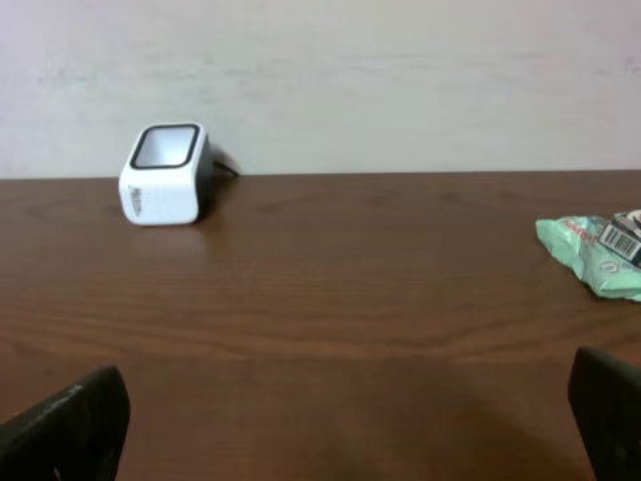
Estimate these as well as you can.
nearer item, pixel [337, 114] vs pixel [601, 289] ... Pixel [601, 289].
distance from pixel [594, 433] to pixel [238, 334] ... 30 cm.
pixel [538, 198] distance from viewpoint ... 52 cm.
camera range to pixel [52, 102] ... 60 cm.
